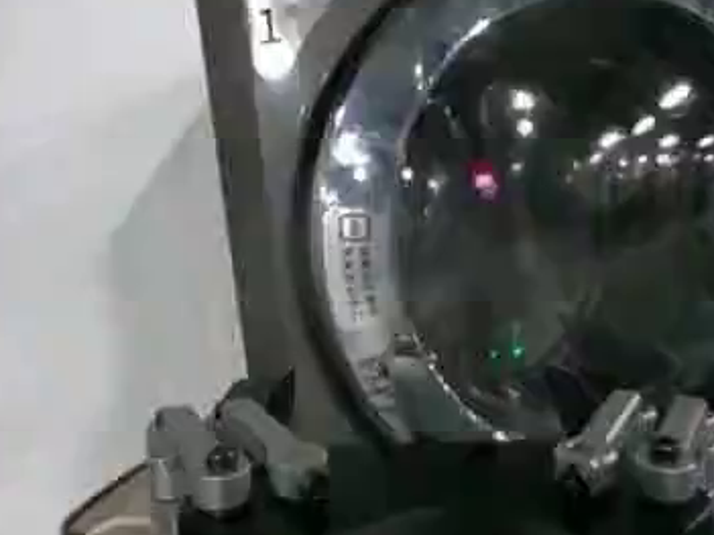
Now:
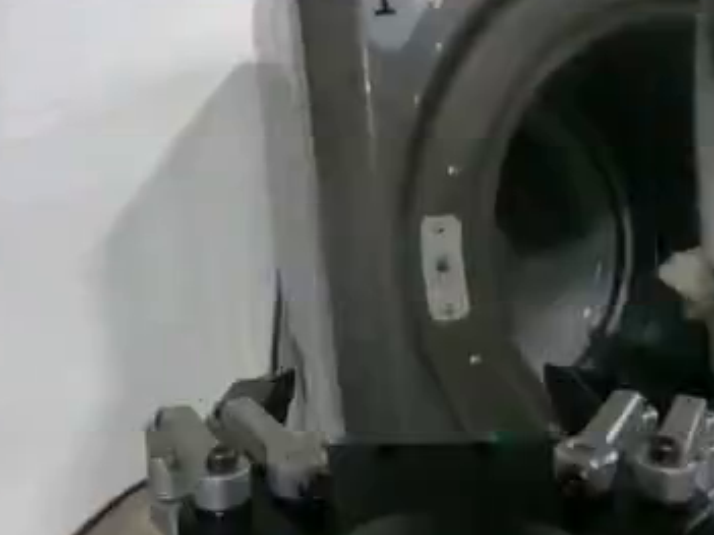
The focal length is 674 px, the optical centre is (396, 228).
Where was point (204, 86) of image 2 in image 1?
[194, 93]
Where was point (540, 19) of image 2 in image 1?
[417, 38]
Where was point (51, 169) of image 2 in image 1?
[58, 178]
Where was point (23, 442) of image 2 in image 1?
[43, 425]
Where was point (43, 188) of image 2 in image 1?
[52, 195]
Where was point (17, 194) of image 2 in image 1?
[28, 201]
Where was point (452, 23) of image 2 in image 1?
[333, 47]
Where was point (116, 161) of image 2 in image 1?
[116, 168]
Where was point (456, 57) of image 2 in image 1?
[339, 78]
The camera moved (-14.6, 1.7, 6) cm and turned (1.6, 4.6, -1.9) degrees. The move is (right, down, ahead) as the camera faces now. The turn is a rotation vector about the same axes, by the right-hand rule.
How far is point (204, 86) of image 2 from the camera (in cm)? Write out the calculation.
Same point in image 1: (194, 93)
Lens distortion: small
Without the rotation = (194, 93) rotated by (-1.6, -4.6, 1.9) degrees = (139, 101)
Parallax in x = 139 - 204 = -65 px
Pixels from centre = 139 - 396 = -257 px
Depth = (focal length * move right - pixels from centre * move ahead) / parallax = (674 * (-14.6) - (-257) * 6) / (-65) = (-9840.4 - (-1542)) / (-65) = -8298.4 / (-65) = 127.7 cm
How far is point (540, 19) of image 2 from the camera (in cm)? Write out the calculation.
Same point in image 1: (417, 38)
Lens distortion: small
Without the rotation = (417, 38) rotated by (-1.6, -4.6, 1.9) degrees = (369, 58)
Parallax in x = 369 - 540 = -171 px
Pixels from centre = 369 - 396 = -27 px
Depth = (focal length * move right - pixels from centre * move ahead) / parallax = (674 * (-14.6) - (-27) * 6) / (-171) = (-9840.4 - (-162)) / (-171) = -9678.4 / (-171) = 56.6 cm
